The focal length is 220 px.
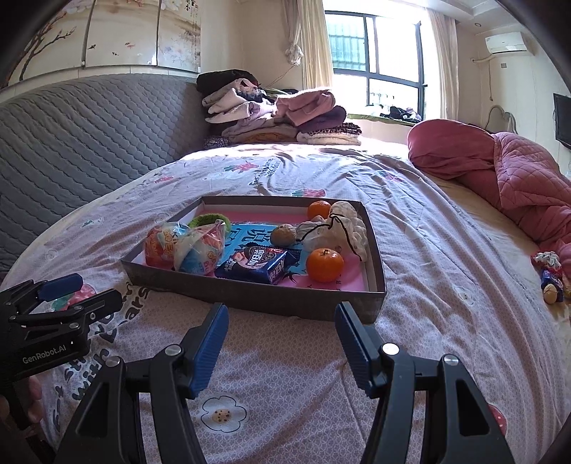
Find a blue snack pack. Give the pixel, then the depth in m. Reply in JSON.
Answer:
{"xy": [257, 266], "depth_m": 0.212}

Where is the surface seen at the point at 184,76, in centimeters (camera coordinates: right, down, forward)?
(-72.8, -127.7, 111.6)

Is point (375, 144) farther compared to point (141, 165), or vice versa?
point (375, 144)

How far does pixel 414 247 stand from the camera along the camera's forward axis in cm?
27.8

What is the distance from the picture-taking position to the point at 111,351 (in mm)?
148

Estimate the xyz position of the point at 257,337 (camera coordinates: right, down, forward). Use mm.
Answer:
(-22, 74, 173)

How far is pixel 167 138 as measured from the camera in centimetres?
94.9

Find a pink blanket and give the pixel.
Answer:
(507, 171)

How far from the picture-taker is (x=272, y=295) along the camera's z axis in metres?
0.187

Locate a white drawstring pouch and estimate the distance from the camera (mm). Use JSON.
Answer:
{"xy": [343, 228], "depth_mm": 242}

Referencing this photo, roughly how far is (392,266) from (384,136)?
280.6 centimetres

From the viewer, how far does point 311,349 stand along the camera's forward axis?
164 mm

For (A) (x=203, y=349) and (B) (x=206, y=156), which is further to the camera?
(B) (x=206, y=156)

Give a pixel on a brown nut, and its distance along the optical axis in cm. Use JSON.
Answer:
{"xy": [283, 235], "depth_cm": 27.6}

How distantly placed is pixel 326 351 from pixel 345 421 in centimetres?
6.2

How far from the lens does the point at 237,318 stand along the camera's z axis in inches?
7.55

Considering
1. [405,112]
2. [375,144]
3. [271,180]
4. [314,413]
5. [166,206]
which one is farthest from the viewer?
[405,112]

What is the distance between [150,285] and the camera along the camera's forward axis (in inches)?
8.75

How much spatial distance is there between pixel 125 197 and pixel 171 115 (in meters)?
0.759

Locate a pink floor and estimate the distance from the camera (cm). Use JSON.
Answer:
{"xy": [347, 282], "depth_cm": 22.4}

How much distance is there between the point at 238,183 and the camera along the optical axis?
0.527 meters

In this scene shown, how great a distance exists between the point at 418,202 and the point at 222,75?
146.4 cm
